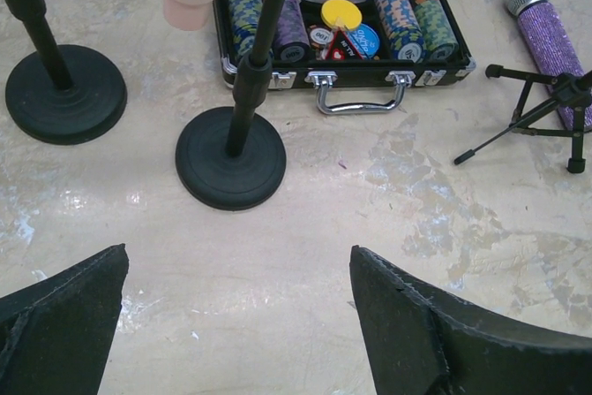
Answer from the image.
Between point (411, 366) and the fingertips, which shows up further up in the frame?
the fingertips

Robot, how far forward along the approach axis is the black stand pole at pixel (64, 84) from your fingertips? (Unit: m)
0.227 meters

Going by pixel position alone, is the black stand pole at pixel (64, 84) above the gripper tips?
yes

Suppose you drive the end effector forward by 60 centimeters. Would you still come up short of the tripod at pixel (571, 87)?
no

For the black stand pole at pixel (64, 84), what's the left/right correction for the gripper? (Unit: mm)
173 millimeters to the left

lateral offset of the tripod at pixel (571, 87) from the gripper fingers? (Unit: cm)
31.8 centimeters to the right

